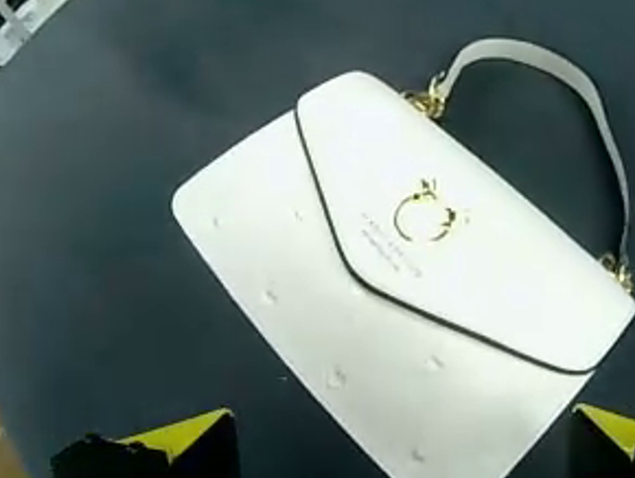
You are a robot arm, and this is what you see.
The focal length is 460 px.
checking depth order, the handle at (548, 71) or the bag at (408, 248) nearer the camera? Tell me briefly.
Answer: Going with the bag.
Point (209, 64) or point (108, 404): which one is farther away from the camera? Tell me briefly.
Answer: Point (209, 64) is deeper.
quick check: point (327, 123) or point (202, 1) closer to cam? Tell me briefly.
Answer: Point (327, 123) sits closer.
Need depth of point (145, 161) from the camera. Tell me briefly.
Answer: Depth: 32.7 cm.
